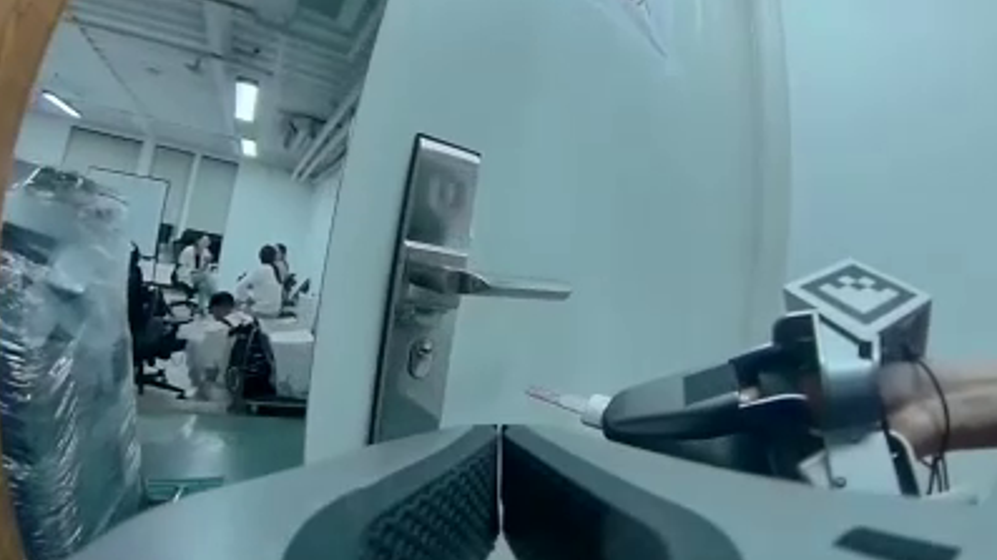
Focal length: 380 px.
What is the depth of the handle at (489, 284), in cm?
35.3
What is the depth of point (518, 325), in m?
0.418
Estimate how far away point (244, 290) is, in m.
3.357
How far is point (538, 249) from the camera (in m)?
0.433
